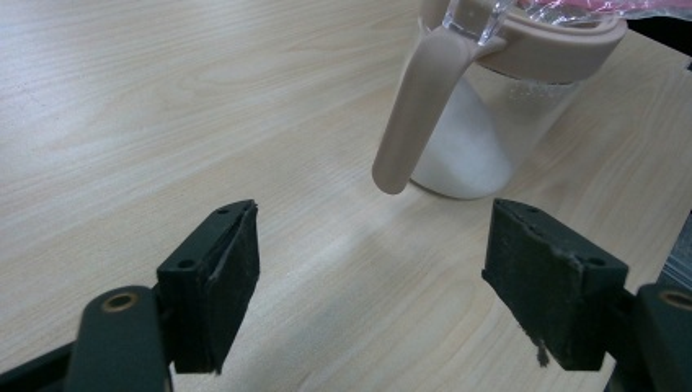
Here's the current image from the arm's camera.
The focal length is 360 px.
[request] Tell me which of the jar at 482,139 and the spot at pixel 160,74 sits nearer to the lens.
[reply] the jar at 482,139
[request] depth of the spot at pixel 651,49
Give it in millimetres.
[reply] about 364 millimetres
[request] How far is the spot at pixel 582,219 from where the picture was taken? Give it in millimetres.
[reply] about 198 millimetres
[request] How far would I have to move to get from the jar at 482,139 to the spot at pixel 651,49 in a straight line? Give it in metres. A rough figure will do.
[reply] about 0.35 metres
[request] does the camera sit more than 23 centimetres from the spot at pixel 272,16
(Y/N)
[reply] Y
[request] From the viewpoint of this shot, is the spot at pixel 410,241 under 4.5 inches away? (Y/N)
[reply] N
